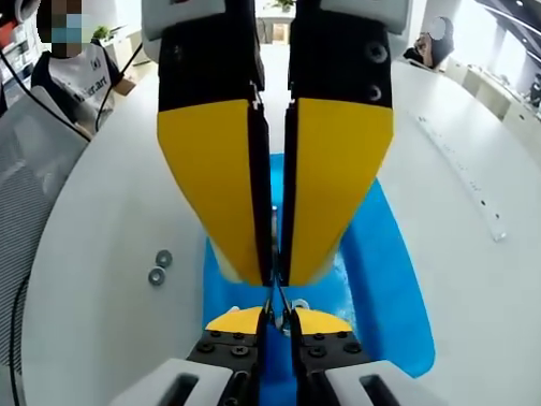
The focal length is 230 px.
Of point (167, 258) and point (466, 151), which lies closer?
point (167, 258)

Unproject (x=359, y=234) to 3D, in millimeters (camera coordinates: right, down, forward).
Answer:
(72, 26, 175)

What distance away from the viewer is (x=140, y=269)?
0.539 ft

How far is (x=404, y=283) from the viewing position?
11.6 cm

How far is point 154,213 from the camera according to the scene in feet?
0.66

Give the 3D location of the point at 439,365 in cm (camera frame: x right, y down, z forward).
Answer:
(13.4, 13.2, 10.8)

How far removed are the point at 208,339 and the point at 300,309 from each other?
46 millimetres

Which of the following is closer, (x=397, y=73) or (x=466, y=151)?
(x=466, y=151)

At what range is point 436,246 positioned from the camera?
0.586ft

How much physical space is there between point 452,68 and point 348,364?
337.8cm

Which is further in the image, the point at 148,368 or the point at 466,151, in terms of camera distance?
the point at 466,151

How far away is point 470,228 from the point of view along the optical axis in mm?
190

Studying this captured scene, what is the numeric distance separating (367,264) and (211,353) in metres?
0.13

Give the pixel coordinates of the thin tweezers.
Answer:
[282,295]

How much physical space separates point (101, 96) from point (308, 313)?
37.04 inches

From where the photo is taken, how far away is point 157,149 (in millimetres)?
262

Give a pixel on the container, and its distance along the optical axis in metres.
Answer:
[386,299], 0.130 metres

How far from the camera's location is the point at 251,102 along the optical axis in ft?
0.15

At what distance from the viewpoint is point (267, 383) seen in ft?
0.37
